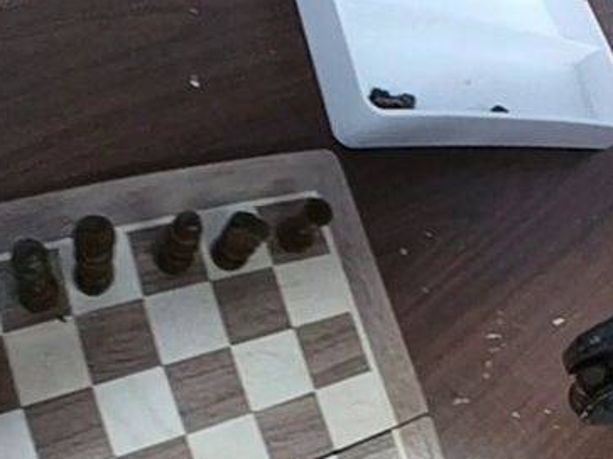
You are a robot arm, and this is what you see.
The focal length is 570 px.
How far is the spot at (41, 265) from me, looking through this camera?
19 cm
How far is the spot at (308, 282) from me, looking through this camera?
26 cm
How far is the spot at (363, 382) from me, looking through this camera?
25 cm
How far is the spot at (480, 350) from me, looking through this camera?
32 cm
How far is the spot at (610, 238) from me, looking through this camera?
40 cm
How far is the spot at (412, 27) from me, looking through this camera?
38 cm
